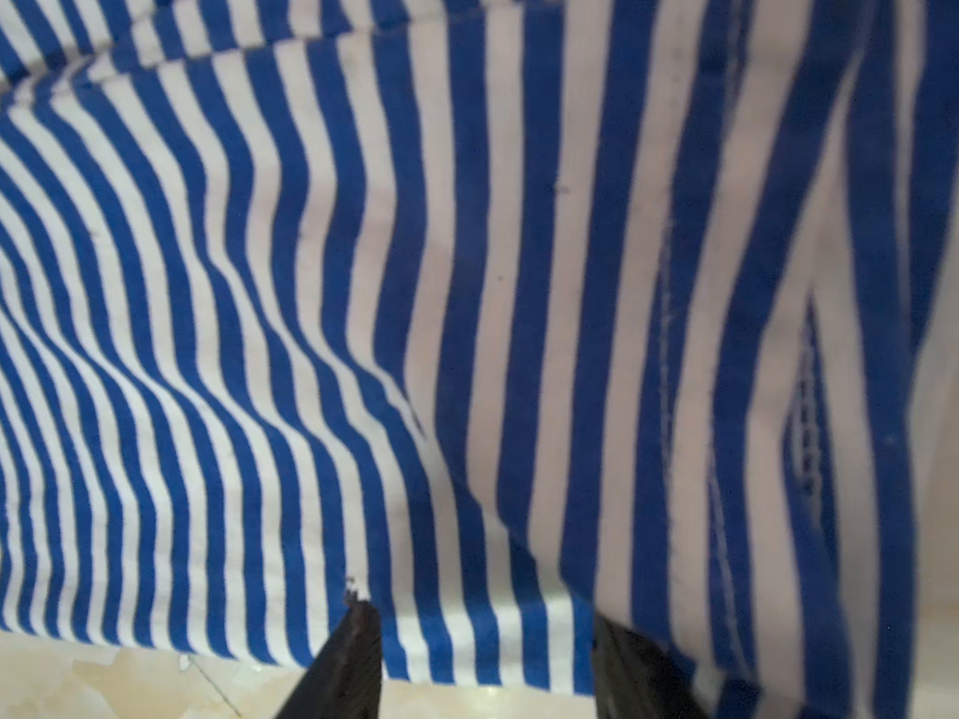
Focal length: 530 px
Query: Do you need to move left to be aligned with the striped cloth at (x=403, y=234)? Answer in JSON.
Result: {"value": true}
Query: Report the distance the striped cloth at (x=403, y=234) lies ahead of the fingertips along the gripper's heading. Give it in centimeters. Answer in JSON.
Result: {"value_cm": 2}
